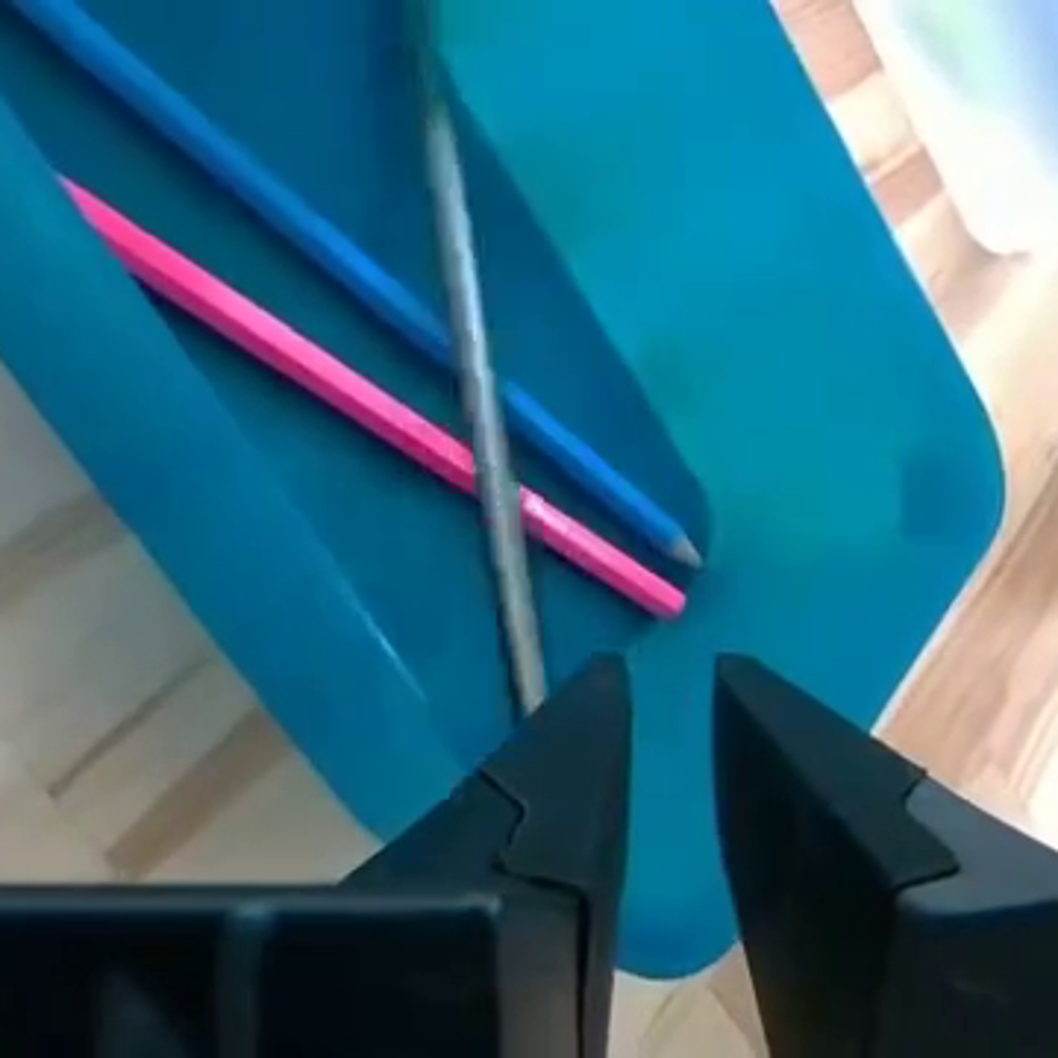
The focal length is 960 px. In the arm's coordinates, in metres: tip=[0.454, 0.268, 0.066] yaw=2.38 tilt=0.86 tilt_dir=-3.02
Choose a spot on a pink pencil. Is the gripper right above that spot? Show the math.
Pink pencil: pixel (163, 268)
Where the gripper would land: (396, 741)
Offset right in the picture: about -0.050 m
Offset up in the picture: about 0.073 m
Picture right, in the arm's axes = (cos(yaw), sin(yaw)) = (cos(2.38), sin(2.38)) = (-0.724, 0.690)
Picture up, in the arm's axes = (-sin(yaw), cos(yaw)) = (-0.690, -0.724)
Move = offset right * picture right + offset up * picture up = -0.050 * (-0.724, 0.690) + 0.073 * (-0.690, -0.724) = (-0.014, -0.087) m
Goal = tip + move = (0.454, 0.268) + (-0.014, -0.087) = (0.440, 0.181) m
Length of the move = sqrt((-0.014)^2 + (-0.087)^2) = 0.088 m
Lined up (within 0.02 m)? 0.088 >= 0.02, so no
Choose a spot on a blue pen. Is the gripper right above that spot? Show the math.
Blue pen: pixel (392, 304)
Where the gripper would land: (396, 741)
Offset right in the picture: about -0.009 m
Offset up in the picture: about 0.081 m
Picture right, in the arm's axes = (cos(yaw), sin(yaw)) = (cos(2.38), sin(2.38)) = (-0.724, 0.690)
Picture up, in the arm's axes = (-sin(yaw), cos(yaw)) = (-0.690, -0.724)
Move = offset right * picture right + offset up * picture up = -0.009 * (-0.724, 0.690) + 0.081 * (-0.690, -0.724) = (-0.049, -0.065) m
Goal = tip + move = (0.454, 0.268) + (-0.049, -0.065) = (0.405, 0.203) m
Length of the move = sqrt((-0.049)^2 + (-0.065)^2) = 0.081 m
Lined up (within 0.02 m)? 0.081 >= 0.02, so no
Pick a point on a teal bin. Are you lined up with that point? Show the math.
Teal bin: pixel (712, 318)
Where the gripper would land: (396, 741)
Offset right in the picture: about 0.057 m
Offset up in the picture: about 0.090 m
Picture right, in the arm's axes = (cos(yaw), sin(yaw)) = (cos(2.38), sin(2.38)) = (-0.724, 0.690)
Picture up, in the arm's axes = (-sin(yaw), cos(yaw)) = (-0.690, -0.724)
Move = offset right * picture right + offset up * picture up = 0.057 * (-0.724, 0.690) + 0.090 * (-0.690, -0.724) = (-0.103, -0.026) m
Goal = tip + move = (0.454, 0.268) + (-0.103, -0.026) = (0.351, 0.242) m
Length of the move = sqrt((-0.103)^2 + (-0.026)^2) = 0.106 m
Lined up (within 0.02 m)? 0.106 >= 0.02, so no
